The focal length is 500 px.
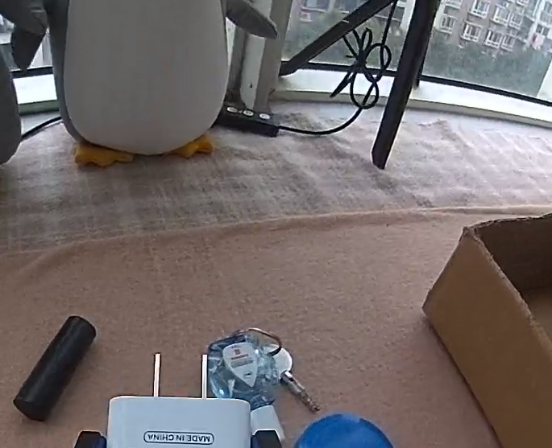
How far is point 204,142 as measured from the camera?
36.8 centimetres

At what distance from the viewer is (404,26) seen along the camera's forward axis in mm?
415

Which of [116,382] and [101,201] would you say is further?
[101,201]

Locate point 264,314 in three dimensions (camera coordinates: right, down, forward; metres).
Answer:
(-0.006, 0.047, 0.257)

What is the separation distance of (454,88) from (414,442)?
49.2cm

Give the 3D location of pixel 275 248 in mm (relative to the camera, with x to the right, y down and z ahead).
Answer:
(0, 14, 300)

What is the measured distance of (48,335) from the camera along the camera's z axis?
21.6 centimetres

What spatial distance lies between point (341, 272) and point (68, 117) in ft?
0.69

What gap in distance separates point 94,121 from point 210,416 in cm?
26.2

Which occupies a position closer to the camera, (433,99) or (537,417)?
(537,417)

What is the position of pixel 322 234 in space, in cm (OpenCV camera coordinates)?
(3.0, 0.6, 32.1)

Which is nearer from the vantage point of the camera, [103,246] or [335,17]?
[103,246]

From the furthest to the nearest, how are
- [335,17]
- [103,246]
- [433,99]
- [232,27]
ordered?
[433,99] → [335,17] → [232,27] → [103,246]

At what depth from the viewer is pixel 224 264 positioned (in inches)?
11.02

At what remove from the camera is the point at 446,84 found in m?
0.58

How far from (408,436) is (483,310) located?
73 mm

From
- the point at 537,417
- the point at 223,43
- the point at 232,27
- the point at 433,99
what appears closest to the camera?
the point at 537,417

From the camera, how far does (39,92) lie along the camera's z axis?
0.37 m

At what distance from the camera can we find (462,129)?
54.0 centimetres

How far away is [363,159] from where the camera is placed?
41.2cm

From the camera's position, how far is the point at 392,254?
12.71 inches

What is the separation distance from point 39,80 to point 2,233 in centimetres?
18.1

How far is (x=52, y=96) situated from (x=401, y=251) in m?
0.30
